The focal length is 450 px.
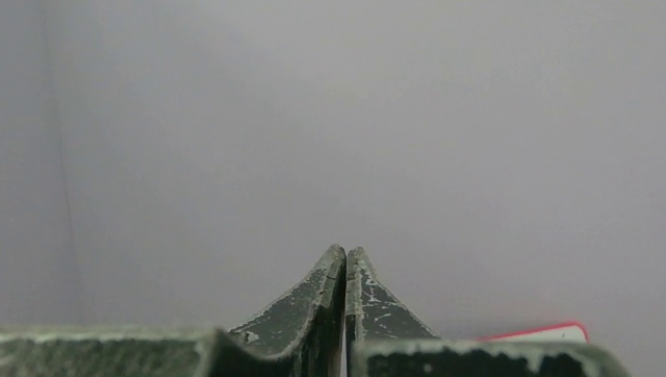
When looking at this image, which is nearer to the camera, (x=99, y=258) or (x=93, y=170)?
(x=93, y=170)

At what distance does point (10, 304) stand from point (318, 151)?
41.5 cm

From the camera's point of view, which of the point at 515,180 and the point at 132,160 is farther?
the point at 515,180

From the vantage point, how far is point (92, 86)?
615mm

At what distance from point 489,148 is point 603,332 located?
0.446 m

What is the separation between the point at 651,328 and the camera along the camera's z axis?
80.2cm

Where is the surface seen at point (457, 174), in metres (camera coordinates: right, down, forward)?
(0.193, -0.022, 0.685)

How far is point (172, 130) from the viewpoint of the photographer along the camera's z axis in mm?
641

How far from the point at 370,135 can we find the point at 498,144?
7.81 inches

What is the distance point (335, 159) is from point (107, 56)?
328mm

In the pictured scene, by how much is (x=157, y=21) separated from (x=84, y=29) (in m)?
0.090

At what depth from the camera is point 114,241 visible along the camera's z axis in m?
0.688

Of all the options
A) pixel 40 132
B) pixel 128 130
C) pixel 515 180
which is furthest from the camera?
pixel 515 180

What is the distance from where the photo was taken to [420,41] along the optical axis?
61.6 centimetres

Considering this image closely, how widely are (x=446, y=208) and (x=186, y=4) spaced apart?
46.7cm

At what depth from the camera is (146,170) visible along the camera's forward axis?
2.152ft

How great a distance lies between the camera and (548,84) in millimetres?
645

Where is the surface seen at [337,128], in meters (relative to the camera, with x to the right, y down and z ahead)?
(0.008, -0.086, 0.653)

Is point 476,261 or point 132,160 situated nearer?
point 132,160

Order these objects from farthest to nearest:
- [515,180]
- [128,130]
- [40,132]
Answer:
[515,180], [128,130], [40,132]

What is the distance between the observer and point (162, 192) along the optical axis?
66.8cm

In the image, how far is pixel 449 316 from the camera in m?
0.766

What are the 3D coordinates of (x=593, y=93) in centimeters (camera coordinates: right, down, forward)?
(39.4, -14.4, 65.1)
